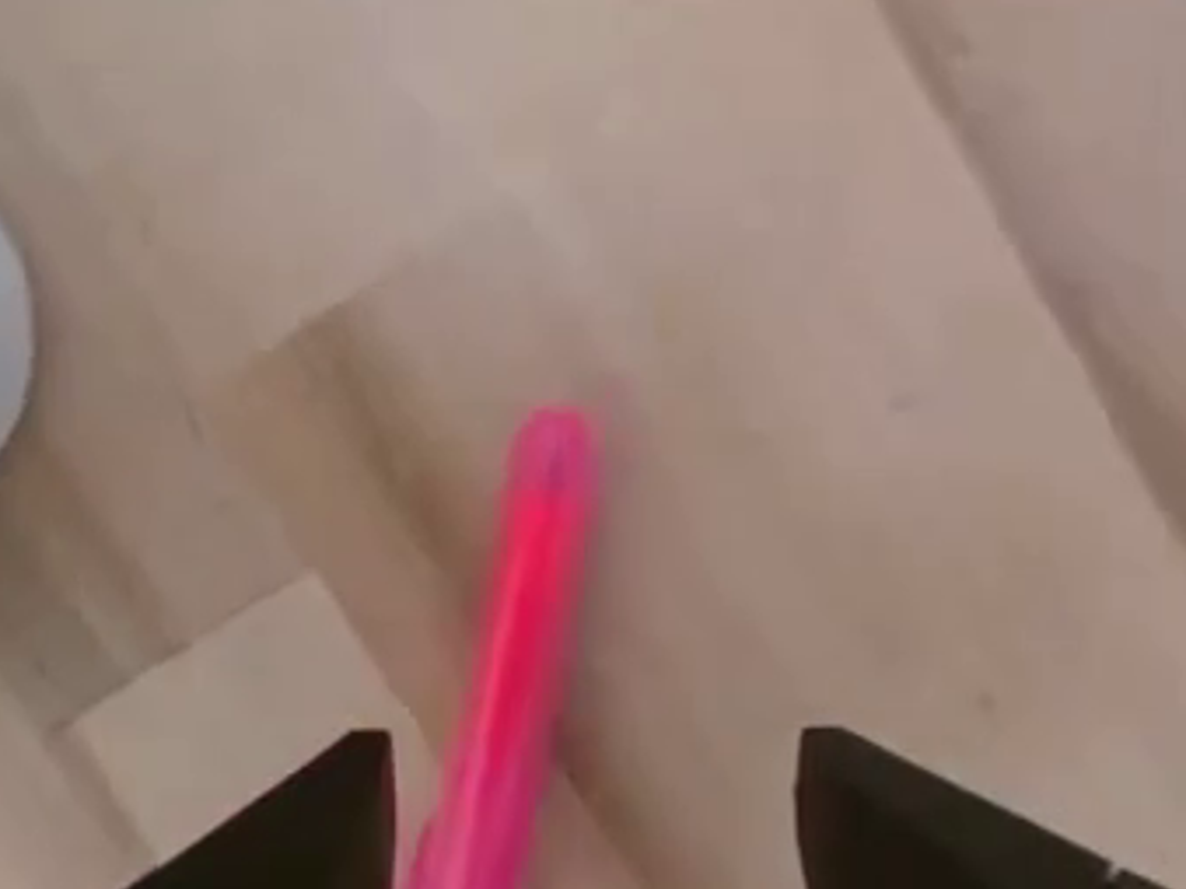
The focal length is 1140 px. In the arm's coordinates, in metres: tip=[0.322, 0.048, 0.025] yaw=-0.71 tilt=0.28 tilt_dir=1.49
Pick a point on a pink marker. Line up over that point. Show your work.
Pink marker: at (467, 876)
Where the gripper would land: (630, 704)
Error right in the picture: about -0.020 m
Error up in the picture: about -0.021 m
Picture right, in the arm's axes = (cos(yaw), sin(yaw)) = (cos(-0.71), sin(-0.71)) = (0.758, -0.652)
Picture up, in the arm's axes = (-sin(yaw), cos(yaw)) = (0.652, 0.758)
Move = error right * picture right + error up * picture up = -0.020 * (0.758, -0.652) + (-0.021) * (0.652, 0.758) = (-0.029, -0.003) m
Goal = tip + move = (0.322, 0.048) + (-0.029, -0.003) = (0.293, 0.045) m
Distance to move = sqrt((-0.029)^2 + (-0.003)^2) = 0.029 m
Lined up to begin with (within 0.02 m)? 0.029 >= 0.02, so no
